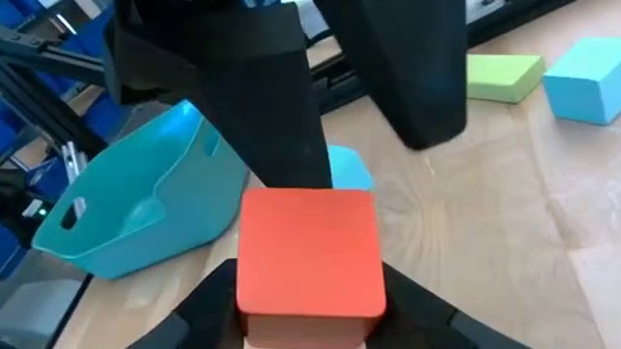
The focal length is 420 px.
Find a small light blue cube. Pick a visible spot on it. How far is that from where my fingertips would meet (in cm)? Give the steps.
Where the fingertips would meet: pixel (302, 275), depth ≈ 10.9 cm
Small light blue cube: pixel (594, 81), depth ≈ 19.8 cm
Forward = object depth - fingertip depth = 19.8 - 10.9 = 8.9 cm
Right of the fingertips ≈ 14.9 cm
Down from the fingertips ≈ -7.7 cm
Total distance = sqrt(forward^2 + right^2 + down^2) = sqrt(8.9^2 + 14.9^2 + (-7.7)^2) = 19.0 cm
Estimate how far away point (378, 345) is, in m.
0.089
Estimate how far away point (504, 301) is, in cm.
18.1
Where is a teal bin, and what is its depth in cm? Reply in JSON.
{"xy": [160, 187], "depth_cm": 30.4}
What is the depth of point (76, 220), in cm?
44.4
